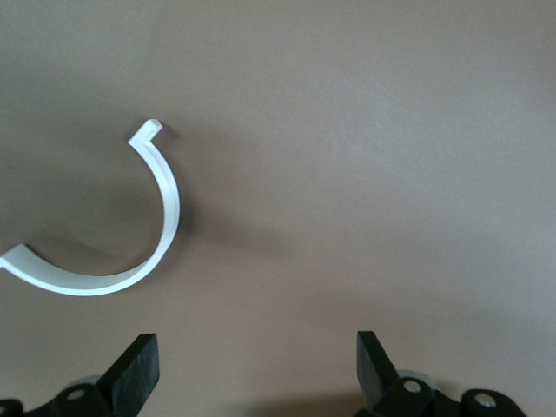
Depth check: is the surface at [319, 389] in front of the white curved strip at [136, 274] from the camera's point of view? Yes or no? No
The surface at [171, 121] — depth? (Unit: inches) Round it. ~11 inches
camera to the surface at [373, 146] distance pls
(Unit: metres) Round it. ~0.31 metres
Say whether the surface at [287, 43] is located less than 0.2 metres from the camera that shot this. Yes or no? No
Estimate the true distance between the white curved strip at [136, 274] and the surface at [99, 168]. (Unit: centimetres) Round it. ~10 centimetres
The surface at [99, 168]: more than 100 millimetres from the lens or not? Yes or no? Yes
